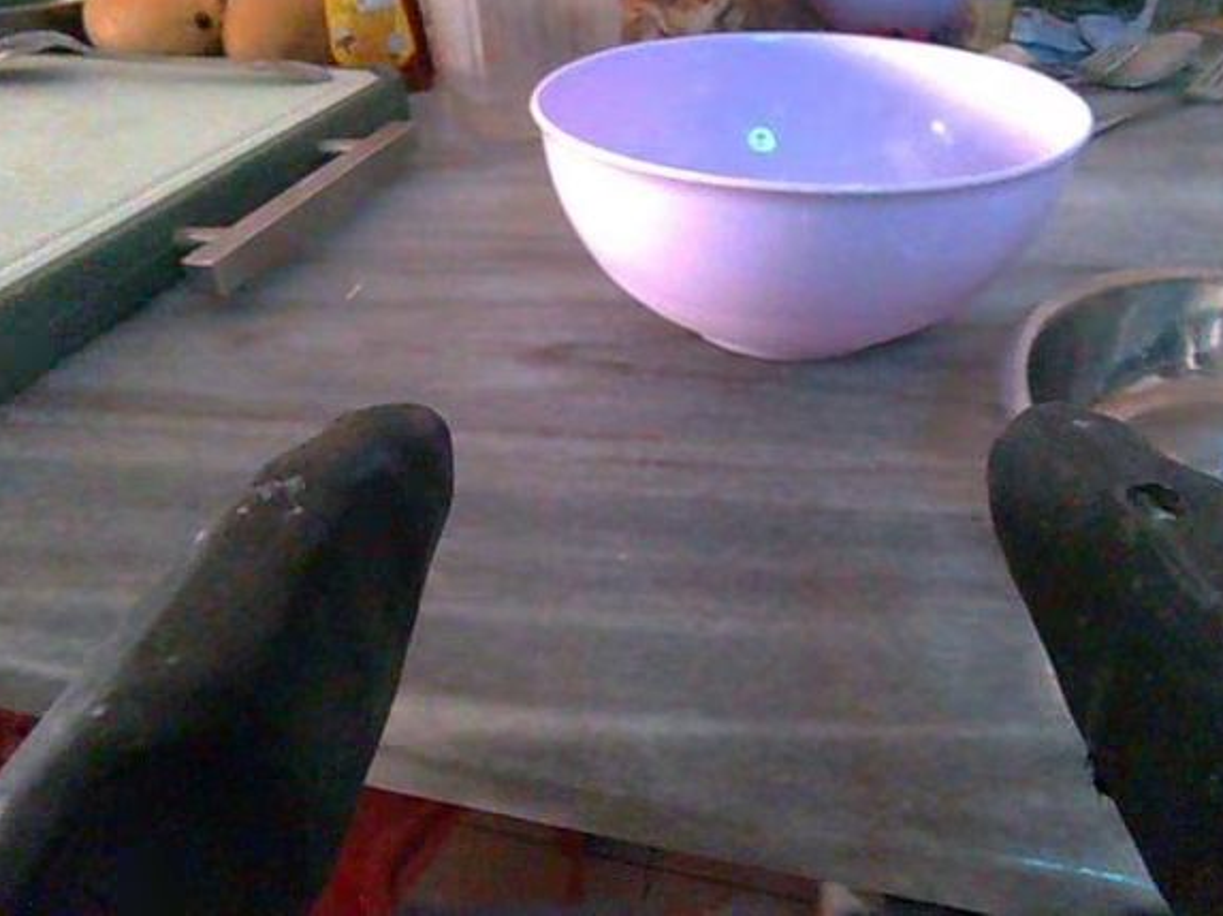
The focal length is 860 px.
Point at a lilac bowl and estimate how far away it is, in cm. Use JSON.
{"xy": [812, 191], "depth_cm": 16.5}
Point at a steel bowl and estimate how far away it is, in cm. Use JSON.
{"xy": [1198, 351], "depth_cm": 20.7}
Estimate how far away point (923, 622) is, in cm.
15.8
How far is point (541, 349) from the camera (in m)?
0.237
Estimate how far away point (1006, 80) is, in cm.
24.3
